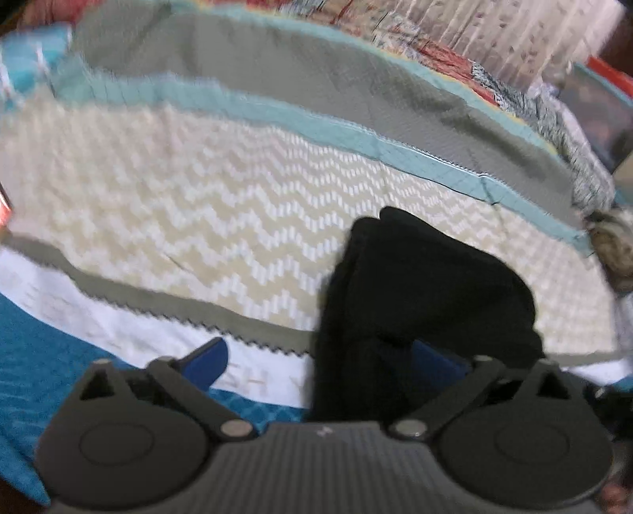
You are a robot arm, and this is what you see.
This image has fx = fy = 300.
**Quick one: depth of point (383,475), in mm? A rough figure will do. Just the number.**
45

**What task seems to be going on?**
Folding or handling laundry

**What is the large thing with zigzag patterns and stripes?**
It is a patterned bedspread spread out flat.

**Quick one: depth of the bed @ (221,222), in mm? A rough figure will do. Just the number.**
245

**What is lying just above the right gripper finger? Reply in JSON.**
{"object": "folded black cloth"}

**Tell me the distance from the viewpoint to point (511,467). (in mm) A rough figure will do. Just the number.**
41

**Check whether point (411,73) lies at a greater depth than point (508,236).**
yes

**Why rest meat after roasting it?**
Resting lets the juices settle so the meat stays moist when it is cut.

